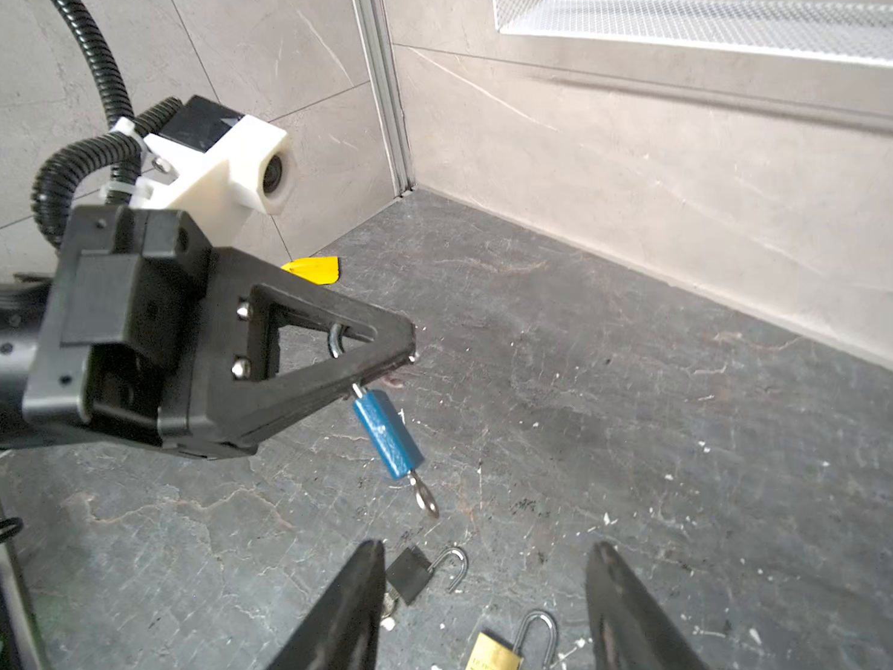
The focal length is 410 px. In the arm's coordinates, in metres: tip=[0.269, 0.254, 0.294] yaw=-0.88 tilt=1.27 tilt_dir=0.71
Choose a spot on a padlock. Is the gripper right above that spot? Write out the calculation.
Padlock: pixel (493, 663)
Going straight down, the gripper lands: below the image
Offset right in the image ≈ -0.008 m
Offset up in the image ≈ 0.022 m
Image right, in the arm's axes = (cos(yaw), sin(yaw)) = (cos(-0.88), sin(-0.88)) = (0.637, -0.771)
Image up, in the arm's axes = (-sin(yaw), cos(yaw)) = (0.771, 0.637)
Move = offset right × image right + offset up × image up = -0.008 × (0.637, -0.771) + 0.022 × (0.771, 0.637) = (0.012, 0.020) m
New position = tip + move = (0.269, 0.254) + (0.012, 0.020) = (0.281, 0.274) m
Length of the move = √(0.012² + 0.020²) = 0.023 m
Lined up (within 0.02 m)? 0.023 ≥ 0.02, so no
